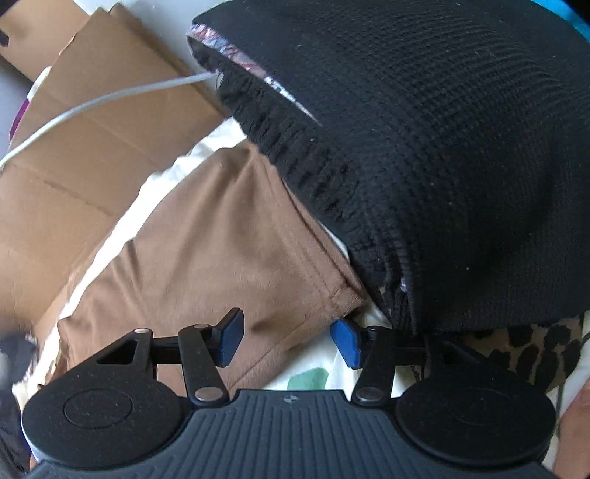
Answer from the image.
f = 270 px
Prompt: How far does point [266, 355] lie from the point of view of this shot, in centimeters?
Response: 15.9 centimeters

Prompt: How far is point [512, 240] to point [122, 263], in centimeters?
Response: 32.4 centimeters

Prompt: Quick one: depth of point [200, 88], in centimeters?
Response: 25.8 centimeters

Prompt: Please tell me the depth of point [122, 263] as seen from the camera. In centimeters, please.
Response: 26.2 centimeters

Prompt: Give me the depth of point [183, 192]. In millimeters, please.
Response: 245 millimeters

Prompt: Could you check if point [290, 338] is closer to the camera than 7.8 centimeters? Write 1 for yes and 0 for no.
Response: 0

